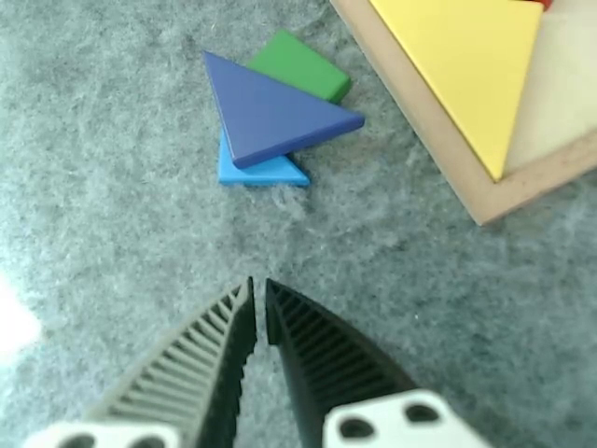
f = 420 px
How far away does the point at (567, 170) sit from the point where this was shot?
About 14.0 cm.
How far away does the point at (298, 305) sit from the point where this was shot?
About 11.6 cm.
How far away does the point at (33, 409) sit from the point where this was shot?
About 15.9 cm.
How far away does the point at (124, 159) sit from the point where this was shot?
About 17.2 cm.
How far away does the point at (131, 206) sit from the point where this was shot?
About 16.7 cm.
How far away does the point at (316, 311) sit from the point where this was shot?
About 11.2 cm.
